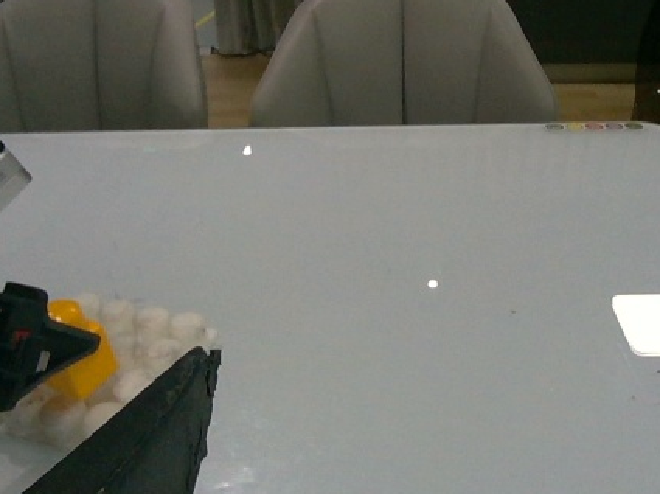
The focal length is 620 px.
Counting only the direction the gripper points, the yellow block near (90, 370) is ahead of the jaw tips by 21.1 cm.
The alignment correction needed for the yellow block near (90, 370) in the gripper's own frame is 20.0 cm left and 21.0 cm down.
